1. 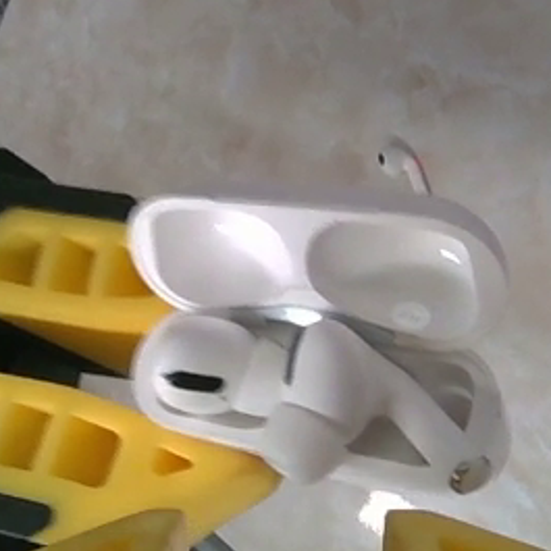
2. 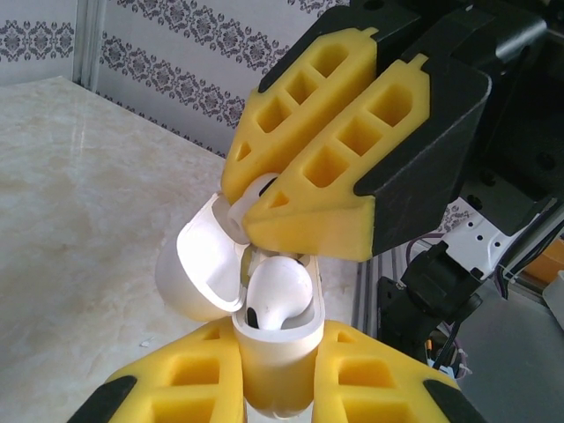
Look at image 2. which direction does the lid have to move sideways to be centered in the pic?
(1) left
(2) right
2

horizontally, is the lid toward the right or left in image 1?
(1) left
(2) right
2

